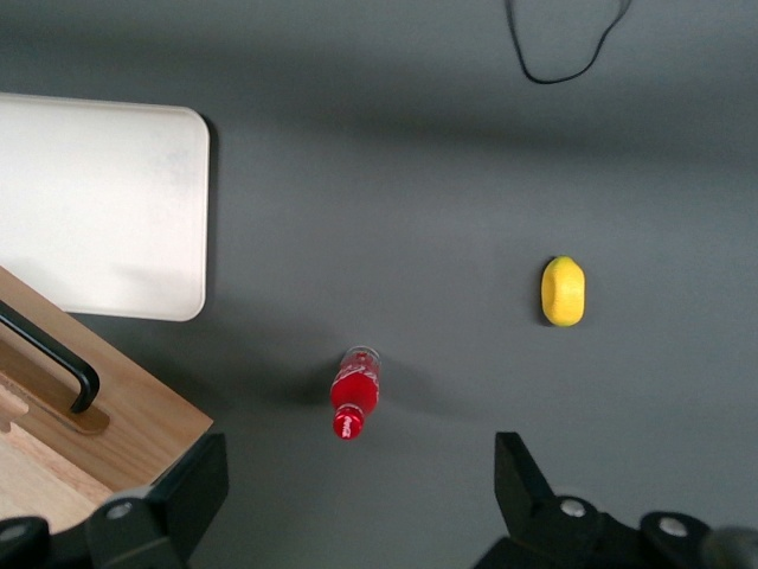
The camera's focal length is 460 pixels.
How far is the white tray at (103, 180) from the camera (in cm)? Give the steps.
Physical span ≈ 27.2 cm
Edge pixels: (98, 313), (105, 103)
Apparent span = sqrt((105 - 98)^2 + (313 - 103)^2) = 210 px
Distance from the camera = focal length * physical span / apparent span = 460 * 27.2 / 210 = 59.6 cm
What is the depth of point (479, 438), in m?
0.623
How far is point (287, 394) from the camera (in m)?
0.620
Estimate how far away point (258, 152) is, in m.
0.578
